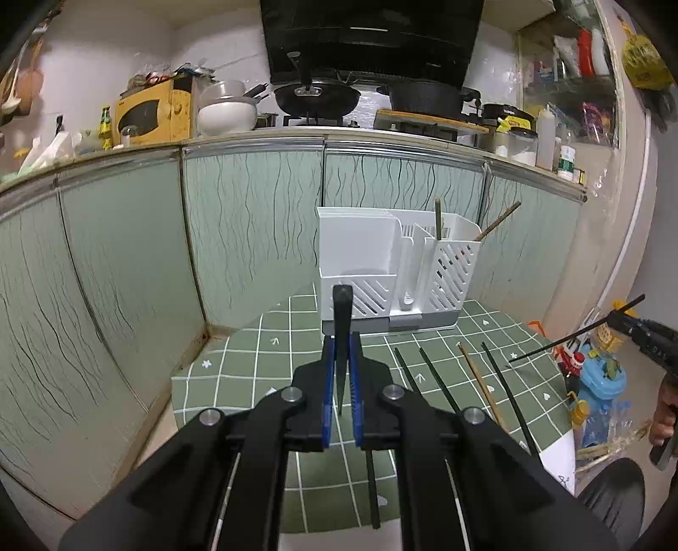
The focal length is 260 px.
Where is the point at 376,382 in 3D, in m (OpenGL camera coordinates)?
(0.012, -0.034, -0.082)

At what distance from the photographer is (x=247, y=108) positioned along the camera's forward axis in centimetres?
60.2

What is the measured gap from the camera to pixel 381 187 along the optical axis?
2.140 feet

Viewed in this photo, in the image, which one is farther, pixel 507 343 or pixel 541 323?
pixel 541 323

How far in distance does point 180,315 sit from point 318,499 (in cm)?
77.7

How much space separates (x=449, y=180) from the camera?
622 millimetres

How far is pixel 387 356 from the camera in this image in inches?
14.27

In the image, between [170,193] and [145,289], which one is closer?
[145,289]

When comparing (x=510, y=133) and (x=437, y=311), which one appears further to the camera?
(x=510, y=133)

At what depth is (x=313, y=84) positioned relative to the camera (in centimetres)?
65.8

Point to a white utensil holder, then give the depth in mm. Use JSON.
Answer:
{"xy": [373, 262], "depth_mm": 357}

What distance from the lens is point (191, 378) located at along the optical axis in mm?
292

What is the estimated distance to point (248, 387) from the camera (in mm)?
295

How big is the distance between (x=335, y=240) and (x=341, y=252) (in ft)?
0.061

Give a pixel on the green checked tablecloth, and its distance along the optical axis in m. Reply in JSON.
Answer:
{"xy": [271, 352], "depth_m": 0.357}

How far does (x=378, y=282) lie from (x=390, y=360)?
0.370 ft

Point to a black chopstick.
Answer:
[342,305]

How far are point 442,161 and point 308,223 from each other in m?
0.407

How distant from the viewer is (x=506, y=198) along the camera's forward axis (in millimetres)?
608

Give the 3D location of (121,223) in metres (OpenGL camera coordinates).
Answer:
(-0.522, 0.139, -0.455)
